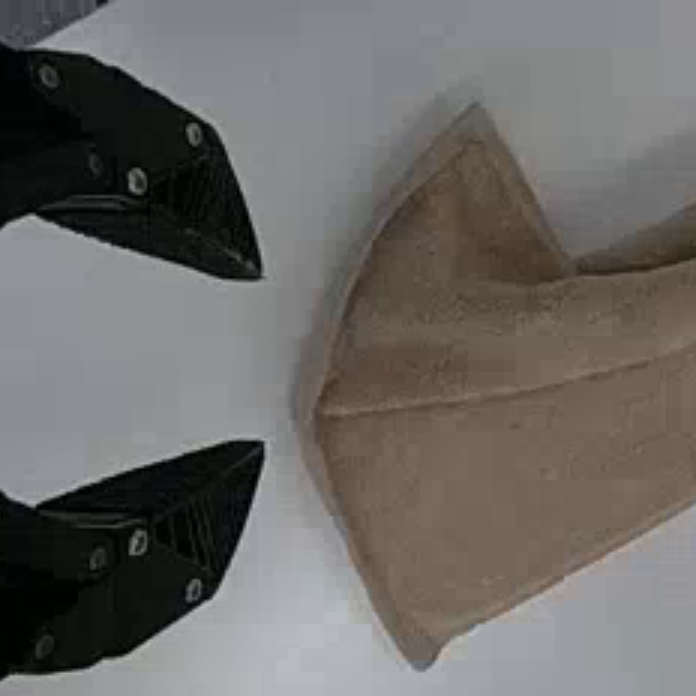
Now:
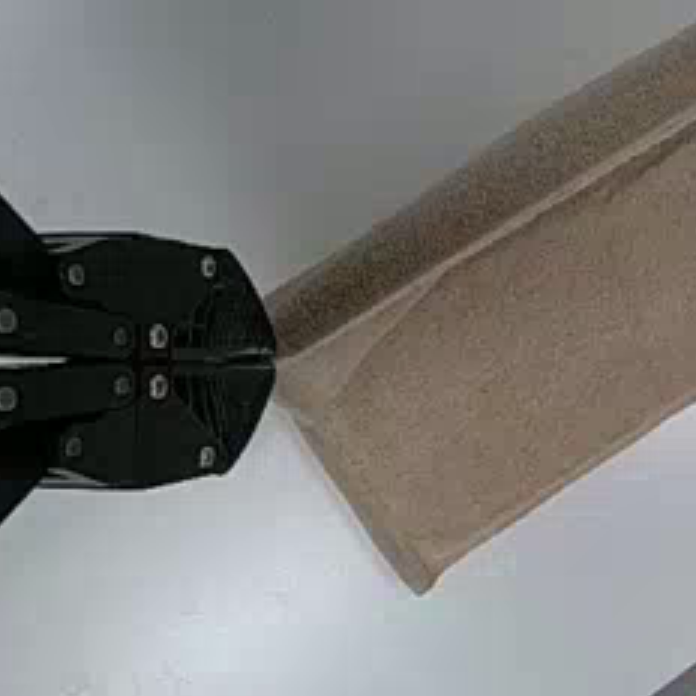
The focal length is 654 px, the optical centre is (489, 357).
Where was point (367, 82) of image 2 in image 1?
[352, 170]
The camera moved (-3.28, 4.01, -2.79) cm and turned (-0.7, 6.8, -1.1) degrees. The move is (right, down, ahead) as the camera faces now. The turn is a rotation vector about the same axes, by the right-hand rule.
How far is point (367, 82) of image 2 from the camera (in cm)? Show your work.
In image 1: (352, 170)
Lens distortion: small
With the camera's turn undone = (352, 170) rotated by (0.7, -6.8, 1.1) degrees = (272, 152)
Shift in x = 272 - 367 = -95 px
Pixels from centre = 272 - 489 = -217 px
Depth = (focal length * move right - pixels from centre * move ahead) / shift = (654 * (-3.28) - (-217) * (-2.79)) / (-95) = (-2145.12 - 605.43) / (-95) = -2750.55 / (-95) = 29.0 cm
